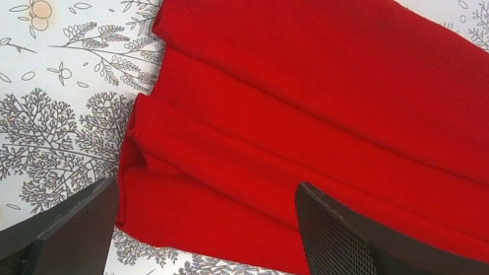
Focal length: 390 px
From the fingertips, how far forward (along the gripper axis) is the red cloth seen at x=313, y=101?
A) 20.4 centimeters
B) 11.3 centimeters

B)

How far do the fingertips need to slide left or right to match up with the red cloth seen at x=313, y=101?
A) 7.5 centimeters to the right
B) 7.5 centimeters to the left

A)

